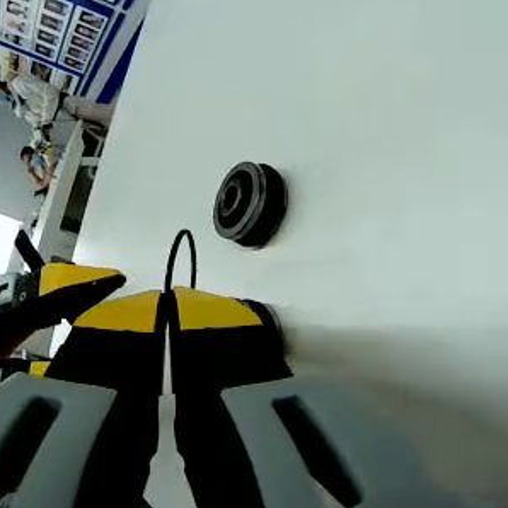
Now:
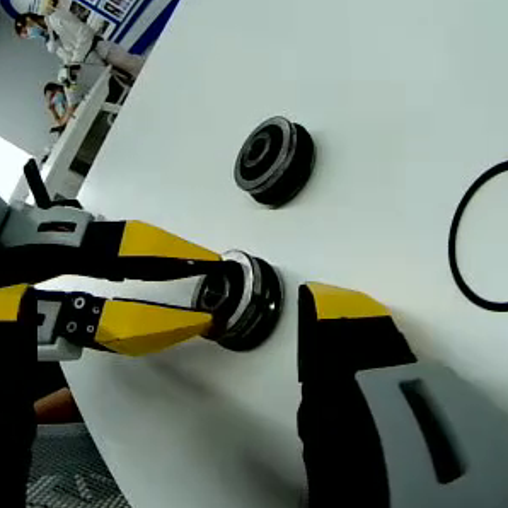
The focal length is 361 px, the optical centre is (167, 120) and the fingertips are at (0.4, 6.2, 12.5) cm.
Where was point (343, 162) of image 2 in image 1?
[313, 195]
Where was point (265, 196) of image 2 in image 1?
[246, 240]
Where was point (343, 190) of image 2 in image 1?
[318, 222]
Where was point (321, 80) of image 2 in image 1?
[280, 115]
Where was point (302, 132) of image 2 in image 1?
[270, 171]
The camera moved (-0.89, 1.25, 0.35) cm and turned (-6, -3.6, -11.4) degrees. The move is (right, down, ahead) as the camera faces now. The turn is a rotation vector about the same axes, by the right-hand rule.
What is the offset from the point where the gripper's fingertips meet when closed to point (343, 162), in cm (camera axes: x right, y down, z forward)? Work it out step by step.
In image 1: (313, 195)
Lens distortion: too large to triangulate
Depth by eye: about 14.3 cm
Right of the camera: about 7.7 cm
Down from the camera: about 1.8 cm
Offset = (right, down, depth) - fingertips = (7.7, 1.8, 14.3) - (0.4, 6.2, 12.5) = (7.3, -4.4, 1.8) cm
Is that point where the fingertips would close? no
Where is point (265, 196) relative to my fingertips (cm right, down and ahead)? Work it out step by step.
In image 1: (246, 240)
Lens distortion: too large to triangulate
Depth by eye: about 16.6 cm
Right of the camera: about 4.7 cm
Down from the camera: about 3.7 cm
Offset = (right, down, depth) - fingertips = (4.7, 3.7, 16.6) - (0.4, 6.2, 12.5) = (4.3, -2.5, 4.1) cm
Is that point where the fingertips would close? no
